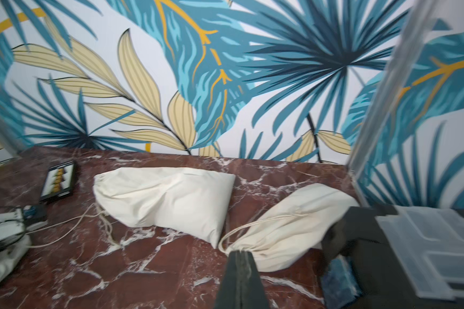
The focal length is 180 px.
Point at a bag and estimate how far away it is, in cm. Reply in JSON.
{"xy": [177, 198], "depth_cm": 36.9}
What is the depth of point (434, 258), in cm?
18.4
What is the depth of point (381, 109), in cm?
46.0
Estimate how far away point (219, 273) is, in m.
0.349
